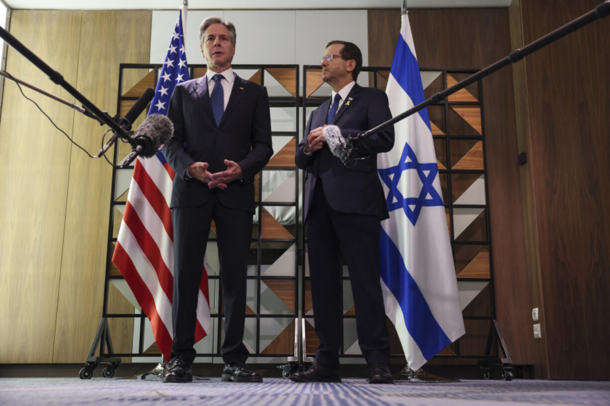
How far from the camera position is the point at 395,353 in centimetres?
327

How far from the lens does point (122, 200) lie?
11.4ft

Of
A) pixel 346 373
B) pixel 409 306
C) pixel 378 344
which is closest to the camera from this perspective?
pixel 378 344

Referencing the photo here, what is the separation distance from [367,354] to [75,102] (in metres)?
2.68

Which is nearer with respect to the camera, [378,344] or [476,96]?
[378,344]

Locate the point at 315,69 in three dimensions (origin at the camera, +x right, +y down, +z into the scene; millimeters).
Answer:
(66, -863, 3451)

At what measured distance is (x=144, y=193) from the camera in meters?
3.04

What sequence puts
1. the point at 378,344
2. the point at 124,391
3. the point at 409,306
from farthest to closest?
the point at 409,306 → the point at 378,344 → the point at 124,391

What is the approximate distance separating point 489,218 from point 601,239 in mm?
636

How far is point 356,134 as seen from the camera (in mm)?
2285

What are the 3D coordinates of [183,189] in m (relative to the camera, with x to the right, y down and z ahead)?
(-0.53, -0.06, 2.36)

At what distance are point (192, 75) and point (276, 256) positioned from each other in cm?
128

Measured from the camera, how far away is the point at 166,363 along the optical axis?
282 cm

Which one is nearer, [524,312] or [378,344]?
[378,344]

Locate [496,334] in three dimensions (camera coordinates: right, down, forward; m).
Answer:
(1.09, 0.75, 3.05)

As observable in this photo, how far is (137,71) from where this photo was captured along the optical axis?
145 inches

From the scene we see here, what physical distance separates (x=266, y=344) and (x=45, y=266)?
1.56 m

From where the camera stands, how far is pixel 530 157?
131 inches

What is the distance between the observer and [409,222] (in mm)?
2918

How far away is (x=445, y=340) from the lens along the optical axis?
2.72 meters

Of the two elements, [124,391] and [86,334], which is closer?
[124,391]

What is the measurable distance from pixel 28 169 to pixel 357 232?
255cm

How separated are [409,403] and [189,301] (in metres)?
1.39
